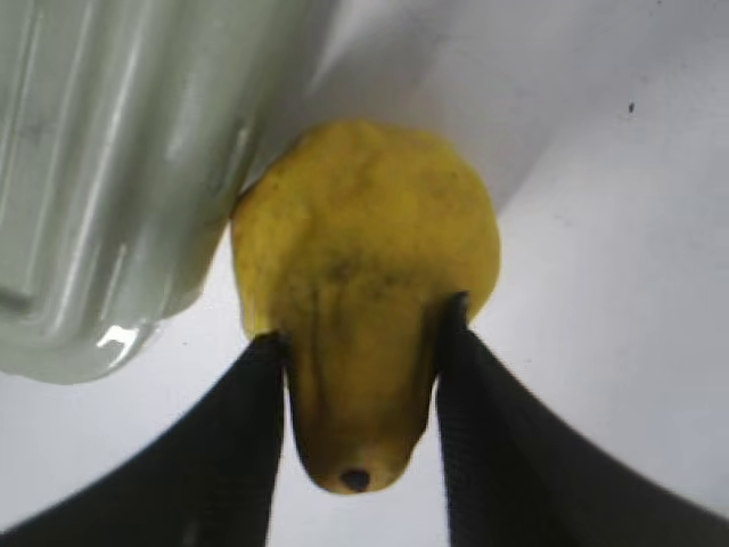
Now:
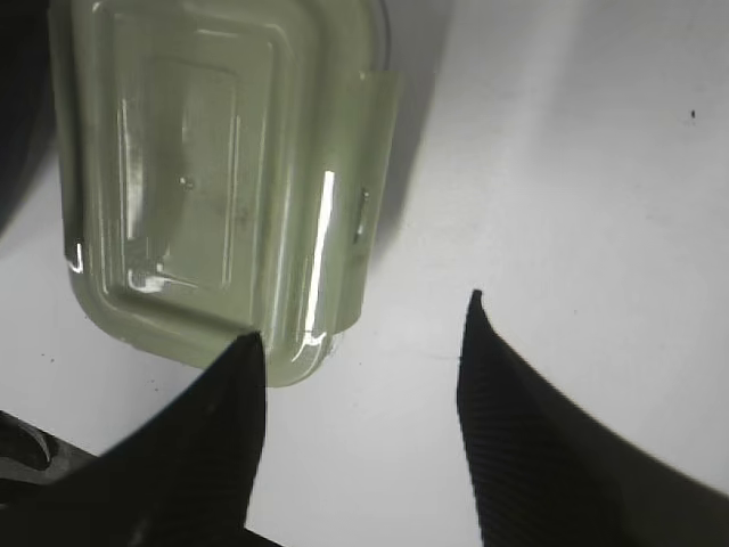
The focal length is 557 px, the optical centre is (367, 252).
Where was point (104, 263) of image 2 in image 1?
out of view
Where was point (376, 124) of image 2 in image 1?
[274, 32]
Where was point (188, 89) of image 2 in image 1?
out of view
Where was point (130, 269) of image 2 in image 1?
out of view
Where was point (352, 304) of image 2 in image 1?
[194, 281]
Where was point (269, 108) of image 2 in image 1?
out of view
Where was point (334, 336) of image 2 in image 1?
[159, 322]
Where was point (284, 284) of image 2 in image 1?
[92, 241]
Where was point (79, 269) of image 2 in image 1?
out of view
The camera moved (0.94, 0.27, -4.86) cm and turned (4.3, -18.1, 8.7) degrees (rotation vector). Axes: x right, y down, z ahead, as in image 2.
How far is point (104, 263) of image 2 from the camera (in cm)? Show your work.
Match in image 1: out of view, so can't triangulate
Depth by eye ≈ 19.6 cm
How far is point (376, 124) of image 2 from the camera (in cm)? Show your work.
Match in image 1: (274, 32)
Lens distortion: small
Without the rotation = (274, 32) rotated by (-4.3, 18.1, -8.7) degrees = (423, 84)
Shift in x = 423 - 376 = 47 px
Pixels from centre = 423 - 367 = 56 px
Depth = (focal length * move right - pixels from centre * move ahead) / shift = (557 * 0.94 - 56 * (-4.86)) / 47 = (523.58 - (-272.16)) / 47 = 795.74 / 47 = 16.9 cm
